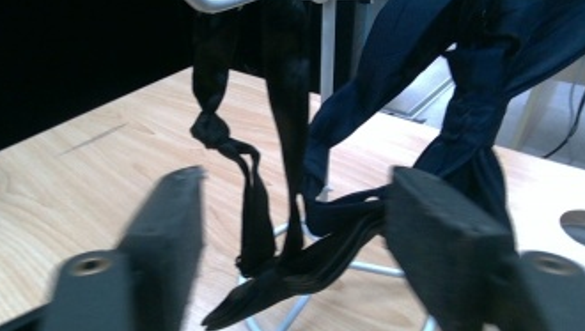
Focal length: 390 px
I want to know how far the spot at (240,128) is from the camera. 45.5 centimetres
From the camera, how far is the navy cloth at (467,98)? 12.3 centimetres
What's the distance to the spot at (254,137) from the camera position? 43.7 centimetres
closer one? the spot at (64,130) / the spot at (185,84) the spot at (64,130)
